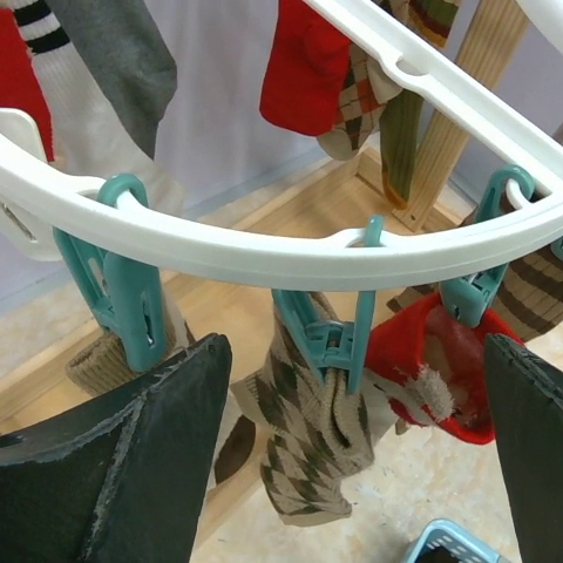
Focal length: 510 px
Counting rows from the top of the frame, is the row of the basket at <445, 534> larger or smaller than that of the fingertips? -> The row number is larger for the basket at <445, 534>.
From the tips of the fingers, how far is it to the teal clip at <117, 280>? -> It's 2.7 inches.
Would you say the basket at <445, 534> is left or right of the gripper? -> The basket at <445, 534>? right.
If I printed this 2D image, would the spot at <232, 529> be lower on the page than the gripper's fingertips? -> Yes.
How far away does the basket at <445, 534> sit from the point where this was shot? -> Approximately 17.2 inches.
